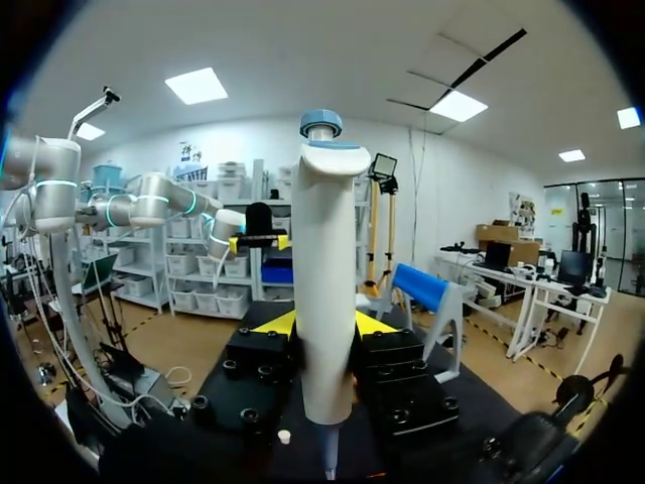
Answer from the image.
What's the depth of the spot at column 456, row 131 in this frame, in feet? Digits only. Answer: 8.5
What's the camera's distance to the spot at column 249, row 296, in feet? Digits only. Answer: 7.7
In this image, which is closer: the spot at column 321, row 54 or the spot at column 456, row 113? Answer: spot at column 321, row 54
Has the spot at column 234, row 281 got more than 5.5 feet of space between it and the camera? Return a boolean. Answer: true
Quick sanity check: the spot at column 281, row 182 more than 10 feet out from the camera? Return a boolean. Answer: false
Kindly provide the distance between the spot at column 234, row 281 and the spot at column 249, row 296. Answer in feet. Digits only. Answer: 1.1
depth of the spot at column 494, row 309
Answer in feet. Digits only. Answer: 7.3
